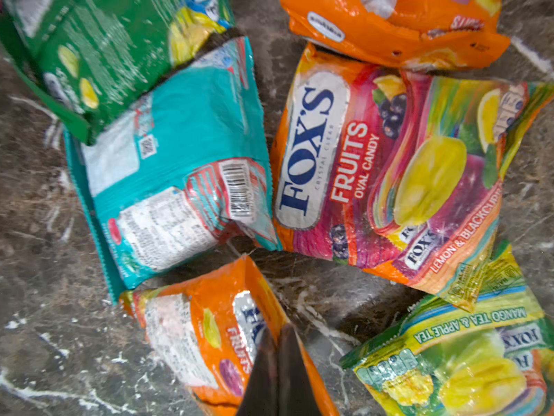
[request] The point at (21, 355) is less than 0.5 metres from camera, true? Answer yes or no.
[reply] yes
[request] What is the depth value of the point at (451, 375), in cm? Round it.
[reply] 15 centimetres
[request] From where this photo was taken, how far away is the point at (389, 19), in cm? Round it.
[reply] 12 centimetres
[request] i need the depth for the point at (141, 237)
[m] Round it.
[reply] 0.16 metres
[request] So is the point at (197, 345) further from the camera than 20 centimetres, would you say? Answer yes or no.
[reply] no
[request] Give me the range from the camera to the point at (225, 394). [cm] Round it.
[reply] 11 centimetres
